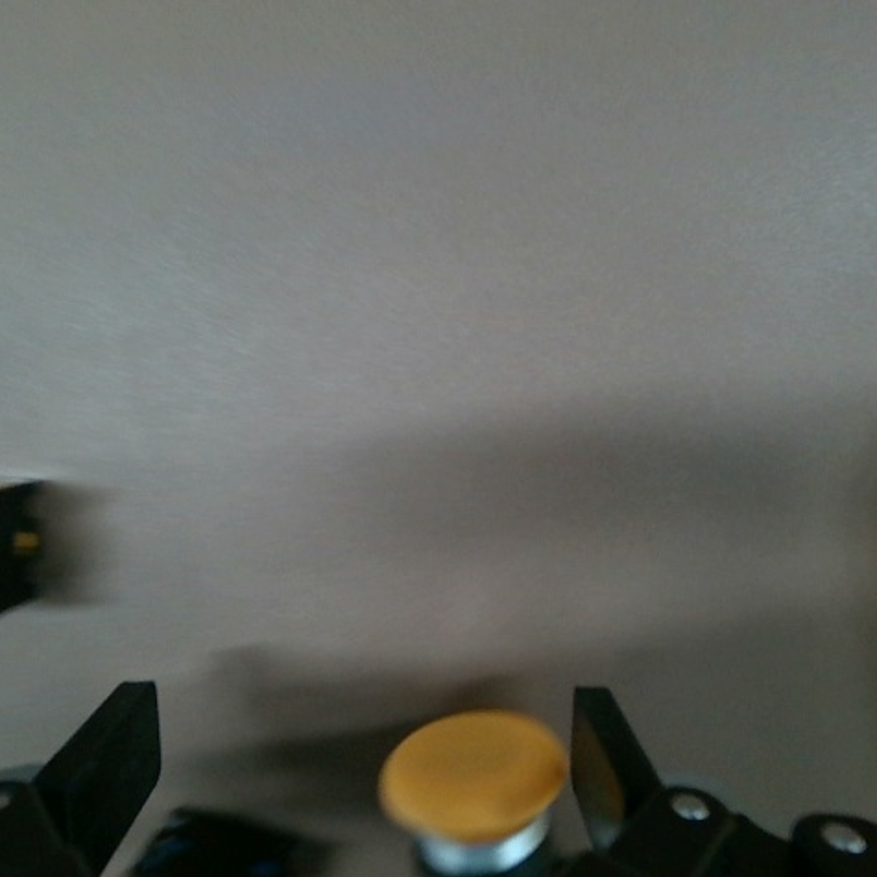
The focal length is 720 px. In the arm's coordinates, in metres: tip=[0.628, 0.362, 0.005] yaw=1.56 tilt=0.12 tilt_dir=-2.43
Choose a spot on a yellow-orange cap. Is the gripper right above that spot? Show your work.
Yellow-orange cap: pixel (471, 776)
Where the gripper would land: (378, 688)
Error right in the image ≈ 0.022 m
Error up in the image ≈ -0.010 m
Image right, in the arm's axes = (cos(yaw), sin(yaw)) = (cos(1.56), sin(1.56)) = (0.011, 1.000)
Image up, in the arm's axes = (-sin(yaw), cos(yaw)) = (-1.000, 0.011)
Move = error right · image right + error up · image up = 0.022 · (0.011, 1.000) + (-0.010) · (-1.000, 0.011) = (0.010, 0.022) m
Target = tip + move = (0.628, 0.362) + (0.010, 0.022) = (0.638, 0.384) m
Length of the move = √(0.010² + 0.022²) = 0.024 m
Lined up (within 0.02 m)? 0.024 ≥ 0.02, so no
